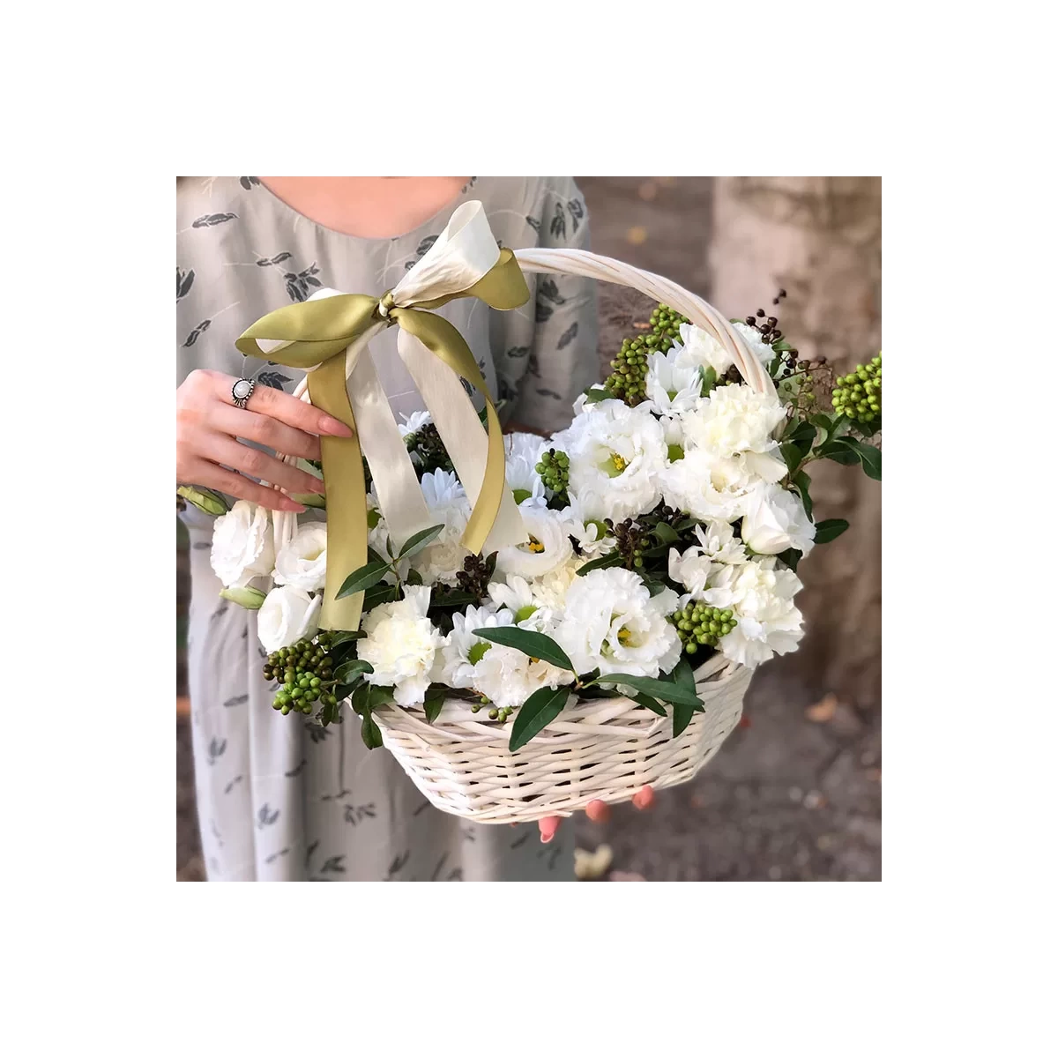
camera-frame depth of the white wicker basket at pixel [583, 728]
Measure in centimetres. 73.7 centimetres
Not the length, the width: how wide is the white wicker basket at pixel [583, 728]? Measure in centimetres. 31.6 centimetres
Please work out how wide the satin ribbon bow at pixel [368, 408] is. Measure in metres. 0.171 metres
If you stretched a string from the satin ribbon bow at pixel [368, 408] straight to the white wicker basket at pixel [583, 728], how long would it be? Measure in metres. 0.249 metres
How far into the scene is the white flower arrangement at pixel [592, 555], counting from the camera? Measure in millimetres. 779 millimetres
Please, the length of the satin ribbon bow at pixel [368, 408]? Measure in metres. 0.284 metres
